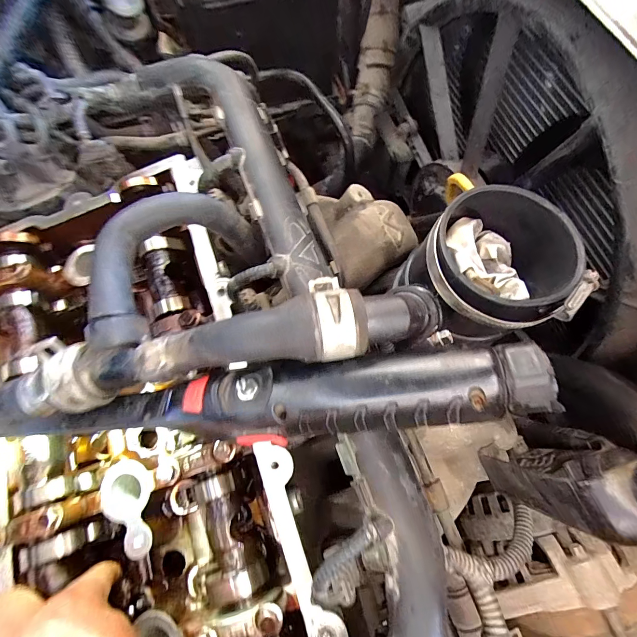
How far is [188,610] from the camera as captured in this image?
224mm

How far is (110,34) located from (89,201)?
15.1cm

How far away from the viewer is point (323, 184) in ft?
1.496

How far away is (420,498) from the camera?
0.580 ft

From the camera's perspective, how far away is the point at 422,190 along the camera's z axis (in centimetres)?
47.0

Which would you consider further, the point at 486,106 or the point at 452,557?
the point at 486,106

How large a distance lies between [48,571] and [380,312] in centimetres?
26.8

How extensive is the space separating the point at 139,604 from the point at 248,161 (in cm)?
31.6

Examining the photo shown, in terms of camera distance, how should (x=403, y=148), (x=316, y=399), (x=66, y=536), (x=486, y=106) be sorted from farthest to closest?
1. (x=403, y=148)
2. (x=486, y=106)
3. (x=66, y=536)
4. (x=316, y=399)

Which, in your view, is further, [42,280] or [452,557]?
[42,280]

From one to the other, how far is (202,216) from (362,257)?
0.120 m

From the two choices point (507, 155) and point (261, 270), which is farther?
point (507, 155)

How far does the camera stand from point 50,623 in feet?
0.538

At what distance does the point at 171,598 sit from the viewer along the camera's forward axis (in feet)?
0.770

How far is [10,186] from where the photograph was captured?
31.9 cm

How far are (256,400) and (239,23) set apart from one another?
0.432m

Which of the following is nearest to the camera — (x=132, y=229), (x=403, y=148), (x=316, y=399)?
(x=316, y=399)

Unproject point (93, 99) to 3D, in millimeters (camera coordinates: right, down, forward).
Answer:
(-189, -185, 287)

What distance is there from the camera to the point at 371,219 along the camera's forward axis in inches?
11.08

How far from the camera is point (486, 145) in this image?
354 millimetres

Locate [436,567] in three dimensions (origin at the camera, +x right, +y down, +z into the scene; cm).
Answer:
(5.7, 12.1, 16.5)

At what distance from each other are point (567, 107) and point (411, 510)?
0.363m

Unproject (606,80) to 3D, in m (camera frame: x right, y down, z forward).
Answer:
(0.195, -0.161, 0.230)
